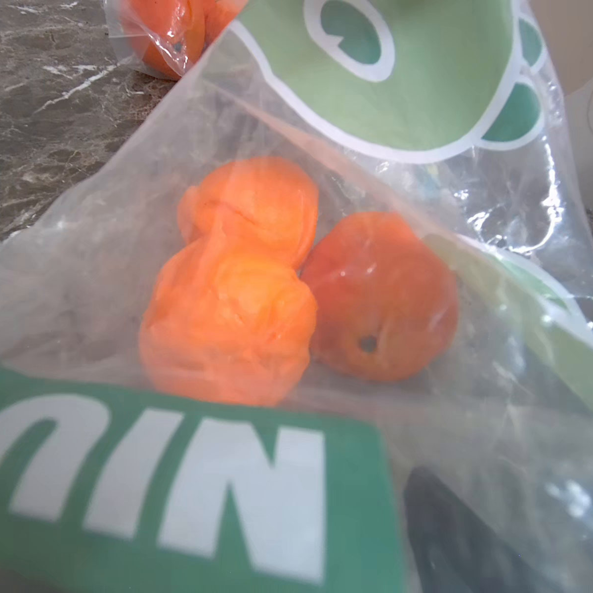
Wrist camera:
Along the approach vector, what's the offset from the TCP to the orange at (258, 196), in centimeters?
6.2
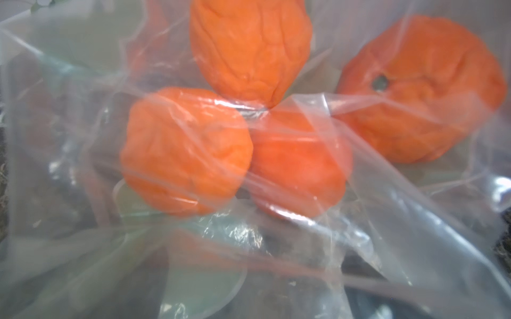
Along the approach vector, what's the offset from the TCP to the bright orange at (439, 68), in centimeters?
3.2
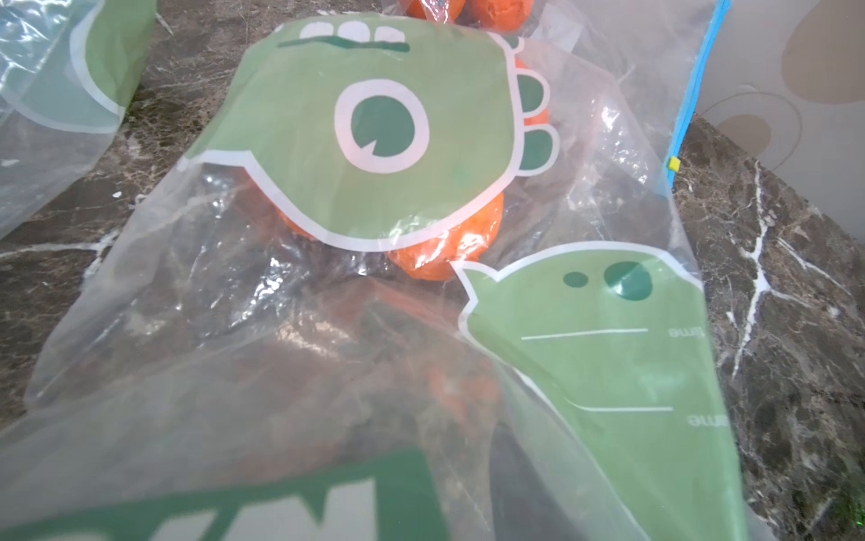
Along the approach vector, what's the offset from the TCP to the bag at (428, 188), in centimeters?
7.9
